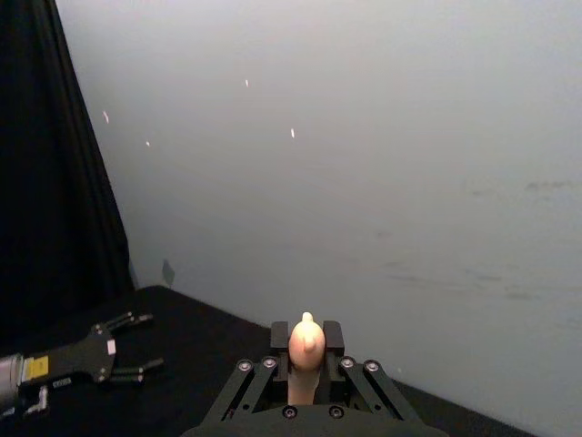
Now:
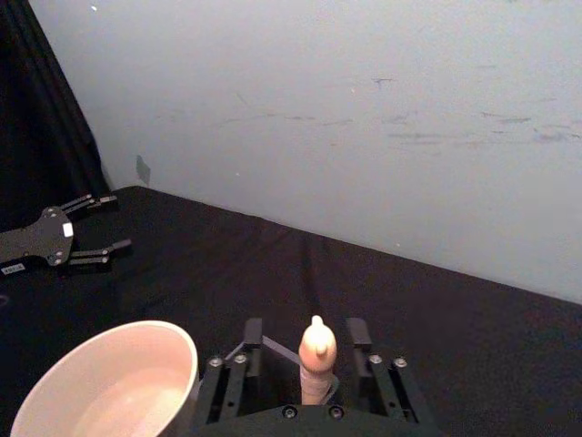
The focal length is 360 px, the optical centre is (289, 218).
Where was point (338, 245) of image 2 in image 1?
hidden
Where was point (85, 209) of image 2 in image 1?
[126, 327]
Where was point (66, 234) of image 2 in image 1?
[110, 351]
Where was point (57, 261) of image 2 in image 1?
[101, 378]
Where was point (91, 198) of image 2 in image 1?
[131, 315]
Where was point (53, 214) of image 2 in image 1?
[99, 331]
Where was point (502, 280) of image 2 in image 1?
[496, 414]
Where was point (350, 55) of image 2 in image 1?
[357, 211]
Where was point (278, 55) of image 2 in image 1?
[298, 202]
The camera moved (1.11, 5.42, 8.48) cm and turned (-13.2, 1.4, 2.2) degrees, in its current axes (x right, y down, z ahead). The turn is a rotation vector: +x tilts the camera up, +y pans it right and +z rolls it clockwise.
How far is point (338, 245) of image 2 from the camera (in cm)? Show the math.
Match in image 1: hidden, so can't triangulate
Estimated depth ≈ 50.5 cm
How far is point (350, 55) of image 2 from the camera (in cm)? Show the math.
Match in image 1: (357, 211)
Lens distortion: small
Corrected for the turn = (357, 211) rotated by (13.2, -1.4, -2.2) degrees = (348, 124)
Parallax in y = 124 - 55 = 69 px
Pixels from centre = 124 - 218 = -94 px
Depth = (focal length × move down - pixels from centre × move ahead) / parallax = (360 × 5.42 - (-94) × 8.48) / 69 = (1951.2 - (-797.12)) / 69 = 2748.32 / 69 = 39.8 cm
